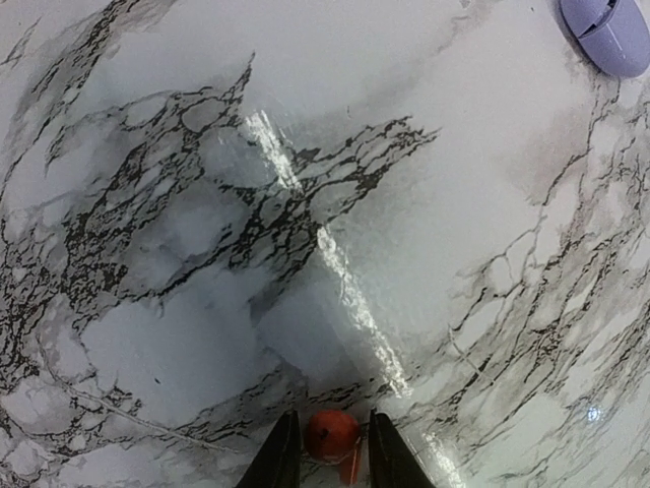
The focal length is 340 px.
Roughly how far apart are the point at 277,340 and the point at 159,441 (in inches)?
2.17

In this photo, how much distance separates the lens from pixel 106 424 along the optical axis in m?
0.09

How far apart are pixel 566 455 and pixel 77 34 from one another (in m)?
0.26

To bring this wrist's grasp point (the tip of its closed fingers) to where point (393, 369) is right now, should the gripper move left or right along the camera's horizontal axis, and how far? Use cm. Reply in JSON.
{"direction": "right", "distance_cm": 1.8}

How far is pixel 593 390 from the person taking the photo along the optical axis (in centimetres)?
11.2

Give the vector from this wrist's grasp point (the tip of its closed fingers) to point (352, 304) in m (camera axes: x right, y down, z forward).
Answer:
(0.005, -0.038, 0.002)

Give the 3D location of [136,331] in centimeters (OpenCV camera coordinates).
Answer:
(-5.7, 2.4, 8.7)

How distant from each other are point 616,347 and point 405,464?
0.397 feet

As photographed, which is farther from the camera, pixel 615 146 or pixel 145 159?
pixel 615 146

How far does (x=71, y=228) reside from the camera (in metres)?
0.08

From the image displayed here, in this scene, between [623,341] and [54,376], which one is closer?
[54,376]

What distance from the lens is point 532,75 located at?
0.10m

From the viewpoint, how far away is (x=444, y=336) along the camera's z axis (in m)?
0.10

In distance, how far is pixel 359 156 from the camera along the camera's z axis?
9.2 centimetres

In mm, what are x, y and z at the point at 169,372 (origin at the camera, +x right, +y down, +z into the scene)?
(-48, 36, 89)

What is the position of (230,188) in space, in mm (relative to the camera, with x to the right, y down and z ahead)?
(-27, -17, 88)

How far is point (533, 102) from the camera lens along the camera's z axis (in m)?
0.10

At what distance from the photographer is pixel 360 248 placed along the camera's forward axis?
0.308ft

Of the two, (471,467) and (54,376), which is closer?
(54,376)

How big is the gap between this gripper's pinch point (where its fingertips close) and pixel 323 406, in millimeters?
8

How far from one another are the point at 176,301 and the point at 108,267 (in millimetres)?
24

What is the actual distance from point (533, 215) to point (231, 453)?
12.6cm

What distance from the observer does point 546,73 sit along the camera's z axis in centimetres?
9.9

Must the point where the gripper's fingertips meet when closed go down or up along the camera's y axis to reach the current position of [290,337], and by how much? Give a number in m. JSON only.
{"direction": "up", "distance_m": 0.029}

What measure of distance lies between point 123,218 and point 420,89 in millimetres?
95
